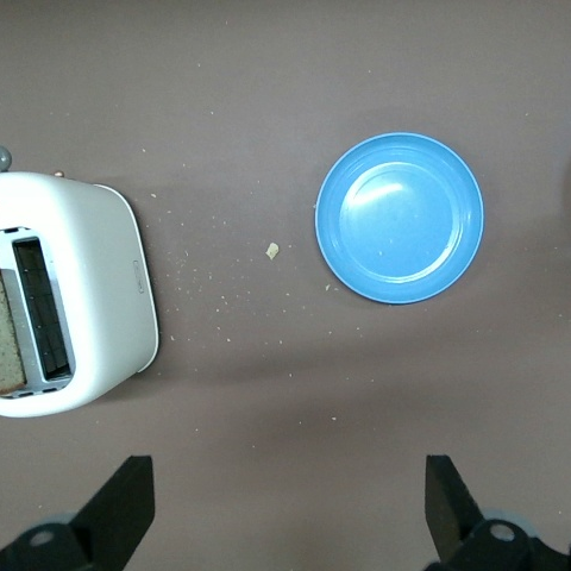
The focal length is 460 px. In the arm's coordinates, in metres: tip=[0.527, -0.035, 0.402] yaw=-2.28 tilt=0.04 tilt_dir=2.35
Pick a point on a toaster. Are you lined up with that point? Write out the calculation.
Toaster: at (92, 274)
Going straight down, the gripper lands at: (313, 298)
Error right in the image ≈ -0.199 m
Error up in the image ≈ 0.049 m
Image right, in the arm's axes = (cos(yaw), sin(yaw)) = (cos(-2.28), sin(-2.28)) = (-0.651, -0.759)
Image up, in the arm's axes = (-sin(yaw), cos(yaw)) = (0.759, -0.651)
Move = error right · image right + error up · image up = -0.199 · (-0.651, -0.759) + 0.049 · (0.759, -0.651) = (0.167, 0.119) m
Goal = tip + move = (0.527, -0.035) + (0.167, 0.119) = (0.694, 0.084) m
Length of the move = √(0.167² + 0.119²) = 0.205 m
Lined up (within 0.02 m)? 0.205 ≥ 0.02, so no
